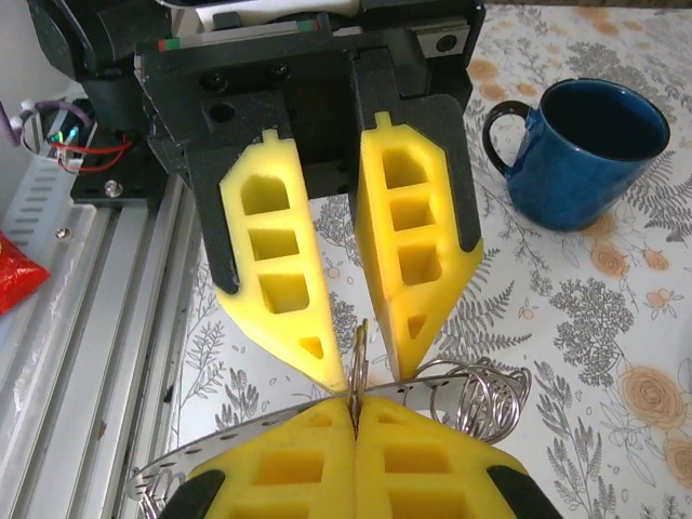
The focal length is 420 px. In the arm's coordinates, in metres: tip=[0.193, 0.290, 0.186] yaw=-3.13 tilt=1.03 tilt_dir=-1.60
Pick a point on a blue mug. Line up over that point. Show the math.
Blue mug: pixel (595, 135)
Going straight down, the gripper lands at: (331, 494)
Gap right in the picture ~ 0.209 m
Gap up in the picture ~ 0.248 m
Picture right, in the arm's axes = (cos(yaw), sin(yaw)) = (cos(-3.13), sin(-3.13)) = (-1.000, -0.012)
Picture up, in the arm's axes = (-sin(yaw), cos(yaw)) = (0.012, -1.000)
Move = gap right * picture right + gap up * picture up = 0.209 * (-1.000, -0.012) + 0.248 * (0.012, -1.000) = (-0.206, -0.251) m
Target = tip + move = (0.193, 0.290) + (-0.206, -0.251) = (-0.013, 0.039) m
Distance to move = sqrt((-0.206)**2 + (-0.251)**2) = 0.325 m
Lined up before the move (within 0.02 m)? 0.325 >= 0.02, so no
